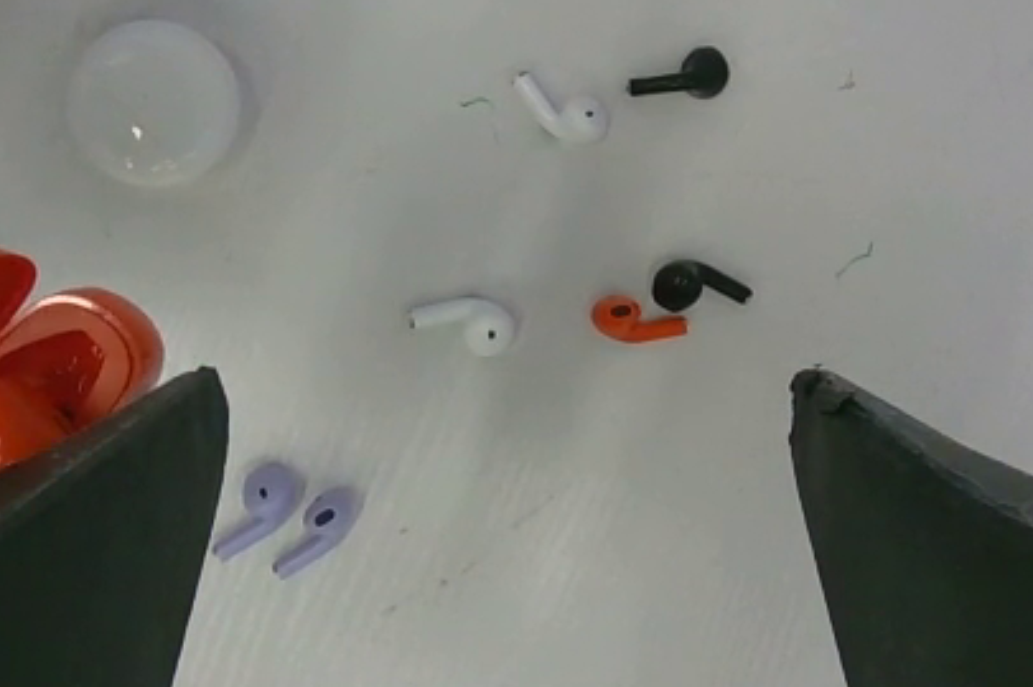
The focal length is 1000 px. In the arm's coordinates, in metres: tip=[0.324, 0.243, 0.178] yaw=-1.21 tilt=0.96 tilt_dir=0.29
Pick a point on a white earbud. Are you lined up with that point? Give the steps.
White earbud: pixel (583, 120)
Spot straight below the gripper: (459, 365)
Error right in the image ≈ 0.038 m
Error up in the image ≈ 0.076 m
Image right, in the arm's axes = (cos(yaw), sin(yaw)) = (cos(-1.21), sin(-1.21)) = (0.353, -0.936)
Image up, in the arm's axes = (-sin(yaw), cos(yaw)) = (0.936, 0.353)
Move = error right × image right + error up × image up = 0.038 × (0.353, -0.936) + 0.076 × (0.936, 0.353) = (0.085, -0.009) m
Goal = tip + move = (0.324, 0.243) + (0.085, -0.009) = (0.409, 0.234) m
Distance to move = √(0.085² + (-0.009)²) = 0.085 m
Lined up (within 0.02 m)? 0.085 ≥ 0.02, so no
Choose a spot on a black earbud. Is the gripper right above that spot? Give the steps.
Black earbud: pixel (680, 281)
Spot straight below the gripper: (459, 365)
Error right in the image ≈ 0.070 m
Error up in the image ≈ 0.027 m
Image right, in the arm's axes = (cos(yaw), sin(yaw)) = (cos(-1.21), sin(-1.21)) = (0.353, -0.936)
Image up, in the arm's axes = (-sin(yaw), cos(yaw)) = (0.936, 0.353)
Move = error right × image right + error up × image up = 0.070 × (0.353, -0.936) + 0.027 × (0.936, 0.353) = (0.050, -0.056) m
Goal = tip + move = (0.324, 0.243) + (0.050, -0.056) = (0.374, 0.187) m
Distance to move = √(0.050² + (-0.056)²) = 0.075 m
Lined up (within 0.02 m)? 0.075 ≥ 0.02, so no
